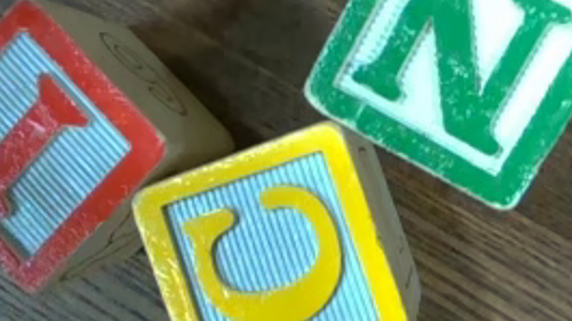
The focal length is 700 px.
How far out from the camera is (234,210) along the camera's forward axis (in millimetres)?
88

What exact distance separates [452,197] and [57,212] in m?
0.06

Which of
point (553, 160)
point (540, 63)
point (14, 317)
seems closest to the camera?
point (540, 63)

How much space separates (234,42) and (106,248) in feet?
0.13

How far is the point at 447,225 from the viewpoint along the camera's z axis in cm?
11.2

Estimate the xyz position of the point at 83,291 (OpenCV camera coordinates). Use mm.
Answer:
(-36, 24, 127)

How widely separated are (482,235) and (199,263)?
0.05m

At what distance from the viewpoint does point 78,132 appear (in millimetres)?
94

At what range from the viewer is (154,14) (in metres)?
0.12

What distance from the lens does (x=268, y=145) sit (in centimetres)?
8.7

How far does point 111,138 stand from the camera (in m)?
0.09

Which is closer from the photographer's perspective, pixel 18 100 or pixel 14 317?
pixel 18 100

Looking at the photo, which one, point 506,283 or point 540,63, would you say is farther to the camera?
point 506,283

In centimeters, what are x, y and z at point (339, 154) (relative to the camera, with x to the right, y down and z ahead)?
(0.7, -0.1, 8.5)

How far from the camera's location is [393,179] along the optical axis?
114mm

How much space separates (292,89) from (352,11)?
34 millimetres

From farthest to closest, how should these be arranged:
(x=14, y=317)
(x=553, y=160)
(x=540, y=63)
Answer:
(x=14, y=317) > (x=553, y=160) > (x=540, y=63)

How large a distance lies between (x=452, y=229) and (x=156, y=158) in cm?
5.0

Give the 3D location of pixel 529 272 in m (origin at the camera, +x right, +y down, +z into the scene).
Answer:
(0.039, 0.018, 0.110)

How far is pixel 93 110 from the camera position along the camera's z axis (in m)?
0.09

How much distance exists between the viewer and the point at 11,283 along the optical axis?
130mm

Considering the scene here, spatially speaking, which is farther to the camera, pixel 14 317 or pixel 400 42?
pixel 14 317

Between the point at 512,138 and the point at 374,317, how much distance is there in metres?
0.03
